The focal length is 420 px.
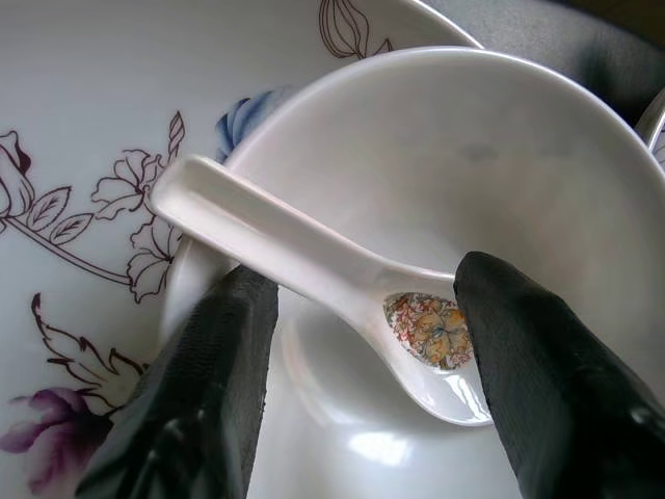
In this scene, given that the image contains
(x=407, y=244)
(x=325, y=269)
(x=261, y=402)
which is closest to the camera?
(x=261, y=402)

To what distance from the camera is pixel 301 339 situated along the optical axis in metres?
0.12

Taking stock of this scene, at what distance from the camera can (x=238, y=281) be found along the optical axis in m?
0.09

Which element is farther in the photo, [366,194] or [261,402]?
[366,194]

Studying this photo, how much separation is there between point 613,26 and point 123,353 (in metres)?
0.24

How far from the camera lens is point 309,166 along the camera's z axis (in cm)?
10.9

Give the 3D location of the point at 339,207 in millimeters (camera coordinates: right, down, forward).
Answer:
(2, -11, 121)

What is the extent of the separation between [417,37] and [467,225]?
6.2 cm

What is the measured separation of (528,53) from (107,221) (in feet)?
0.56

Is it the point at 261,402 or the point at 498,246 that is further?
the point at 498,246

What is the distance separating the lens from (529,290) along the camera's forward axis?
0.08 metres

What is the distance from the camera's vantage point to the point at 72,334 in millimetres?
114

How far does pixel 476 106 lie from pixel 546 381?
7.2cm

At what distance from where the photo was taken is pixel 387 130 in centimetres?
11.0

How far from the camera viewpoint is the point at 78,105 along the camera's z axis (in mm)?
117

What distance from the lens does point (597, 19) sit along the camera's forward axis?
18.8 centimetres

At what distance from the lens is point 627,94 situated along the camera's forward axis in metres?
0.19

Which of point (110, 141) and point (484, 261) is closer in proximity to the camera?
point (484, 261)

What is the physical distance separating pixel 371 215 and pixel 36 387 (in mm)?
102

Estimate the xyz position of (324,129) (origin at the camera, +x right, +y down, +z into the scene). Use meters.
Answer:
(-0.002, -0.028, 0.102)

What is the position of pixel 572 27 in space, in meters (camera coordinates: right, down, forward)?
(0.104, -0.094, 0.183)

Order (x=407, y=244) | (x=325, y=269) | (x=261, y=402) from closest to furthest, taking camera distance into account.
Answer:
(x=261, y=402) < (x=325, y=269) < (x=407, y=244)

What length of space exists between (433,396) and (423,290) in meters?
0.03
